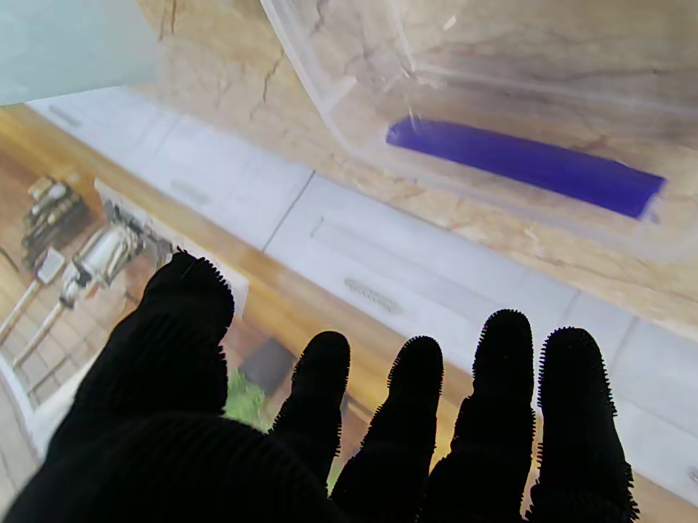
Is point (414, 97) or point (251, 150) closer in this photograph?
point (414, 97)

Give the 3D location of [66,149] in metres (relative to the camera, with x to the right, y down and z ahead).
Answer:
(-0.477, -0.188, 0.700)

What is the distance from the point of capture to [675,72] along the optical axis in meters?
0.165

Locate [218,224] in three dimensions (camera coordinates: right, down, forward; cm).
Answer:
(-18.1, -5.1, 56.7)

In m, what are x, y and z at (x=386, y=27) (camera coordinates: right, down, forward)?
(0.024, -0.146, 0.253)

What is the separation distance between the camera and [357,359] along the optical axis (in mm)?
412

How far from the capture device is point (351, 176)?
474 millimetres

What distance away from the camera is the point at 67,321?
562 mm

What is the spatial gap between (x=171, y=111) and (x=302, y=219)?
34.9 centimetres

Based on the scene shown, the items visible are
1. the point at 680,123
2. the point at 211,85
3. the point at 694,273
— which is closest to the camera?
the point at 680,123

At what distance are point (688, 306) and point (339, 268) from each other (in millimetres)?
325

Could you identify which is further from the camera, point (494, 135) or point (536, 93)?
point (494, 135)

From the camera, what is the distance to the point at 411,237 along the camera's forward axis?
0.455 metres

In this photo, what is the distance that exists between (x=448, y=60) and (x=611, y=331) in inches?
10.82

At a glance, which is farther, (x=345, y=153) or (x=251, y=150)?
(x=251, y=150)

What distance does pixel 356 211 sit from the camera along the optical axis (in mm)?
498

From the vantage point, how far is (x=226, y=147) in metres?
0.623

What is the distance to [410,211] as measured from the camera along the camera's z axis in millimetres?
450

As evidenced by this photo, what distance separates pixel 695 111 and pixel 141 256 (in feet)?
1.989

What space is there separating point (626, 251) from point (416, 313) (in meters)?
0.200

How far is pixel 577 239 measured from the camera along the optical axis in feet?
0.973

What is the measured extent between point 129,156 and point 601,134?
677 millimetres

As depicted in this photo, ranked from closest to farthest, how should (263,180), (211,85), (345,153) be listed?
1. (345,153)
2. (211,85)
3. (263,180)
